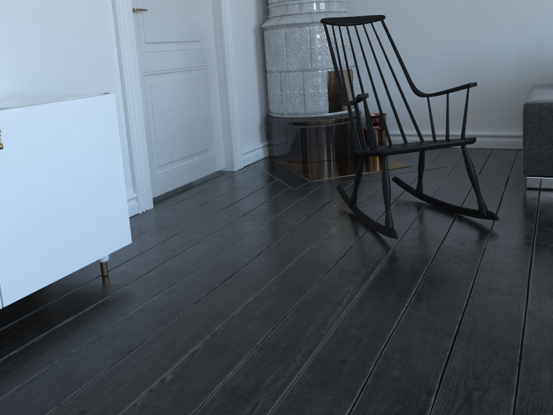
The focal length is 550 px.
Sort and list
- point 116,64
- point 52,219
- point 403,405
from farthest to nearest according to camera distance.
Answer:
point 116,64
point 52,219
point 403,405

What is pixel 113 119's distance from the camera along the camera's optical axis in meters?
2.11

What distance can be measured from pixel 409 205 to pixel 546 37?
1.90 m

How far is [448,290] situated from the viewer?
1.95 meters

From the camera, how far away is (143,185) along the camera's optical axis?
310 centimetres

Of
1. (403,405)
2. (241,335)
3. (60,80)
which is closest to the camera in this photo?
(403,405)

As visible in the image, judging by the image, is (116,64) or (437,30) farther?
(437,30)

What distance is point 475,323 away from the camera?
1730mm

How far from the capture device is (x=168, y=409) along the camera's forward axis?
1.43 meters

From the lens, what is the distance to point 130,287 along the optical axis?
2.15 metres

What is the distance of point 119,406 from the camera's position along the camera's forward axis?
1.45m

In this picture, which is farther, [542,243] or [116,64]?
[116,64]

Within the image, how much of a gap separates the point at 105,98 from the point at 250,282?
89cm

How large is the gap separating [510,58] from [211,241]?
2.70 m

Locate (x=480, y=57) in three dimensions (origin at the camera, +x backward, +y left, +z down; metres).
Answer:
(-4.01, -1.52, -1.11)

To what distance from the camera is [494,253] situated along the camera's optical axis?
2234 millimetres

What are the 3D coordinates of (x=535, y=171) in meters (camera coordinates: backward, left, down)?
(-3.01, -1.41, -0.20)

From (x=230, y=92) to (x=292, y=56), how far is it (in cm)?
55

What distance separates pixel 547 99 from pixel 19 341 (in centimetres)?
273

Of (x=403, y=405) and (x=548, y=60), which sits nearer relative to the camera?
(x=403, y=405)

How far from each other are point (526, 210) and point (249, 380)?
180 cm

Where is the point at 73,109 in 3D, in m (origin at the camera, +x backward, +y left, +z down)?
(-1.93, 0.72, -0.35)

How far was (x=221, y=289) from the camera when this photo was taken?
2079 millimetres
